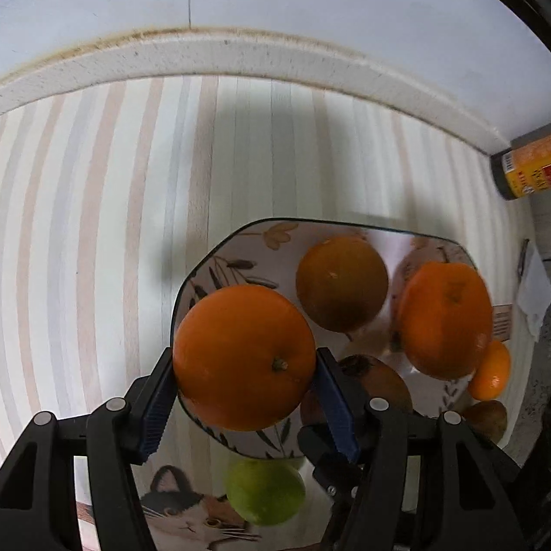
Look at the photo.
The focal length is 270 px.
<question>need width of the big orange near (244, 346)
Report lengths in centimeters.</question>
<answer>5.9 cm</answer>
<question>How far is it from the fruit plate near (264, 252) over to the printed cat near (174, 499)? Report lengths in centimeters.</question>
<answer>21.5 cm</answer>
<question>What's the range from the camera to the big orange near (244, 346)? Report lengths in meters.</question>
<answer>0.100 m</answer>
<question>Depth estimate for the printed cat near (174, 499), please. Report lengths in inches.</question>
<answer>6.5 in</answer>
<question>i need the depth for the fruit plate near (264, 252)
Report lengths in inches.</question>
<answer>6.3 in</answer>
